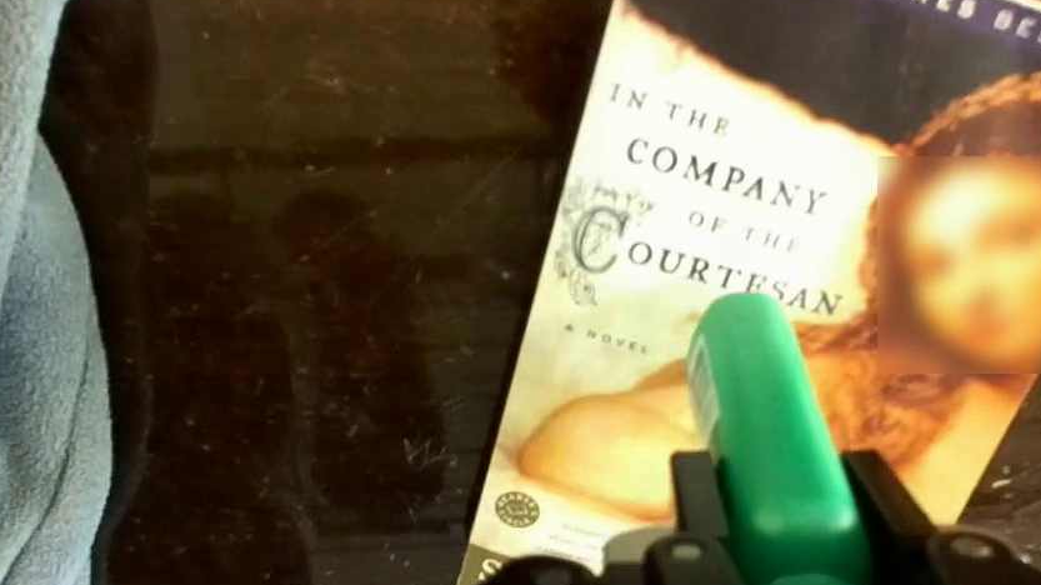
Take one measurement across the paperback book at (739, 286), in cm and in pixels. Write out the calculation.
True span ≈ 12.6 cm
Edge pixels: (550, 234), (1040, 371)
Apparent span = sqrt((1040 - 550)^2 + (371 - 234)^2) = 509 px
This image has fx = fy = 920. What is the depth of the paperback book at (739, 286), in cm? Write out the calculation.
Distance from the camera = focal length * true span / apparent span = 920 * 12.6 / 509 = 22.8 cm
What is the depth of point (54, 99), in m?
0.217
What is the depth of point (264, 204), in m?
0.233
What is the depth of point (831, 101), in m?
0.198
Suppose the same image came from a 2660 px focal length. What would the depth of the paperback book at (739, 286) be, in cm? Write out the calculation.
Distance from the camera = focal length * true span / apparent span = 2660 * 12.6 / 509 = 65.8 cm
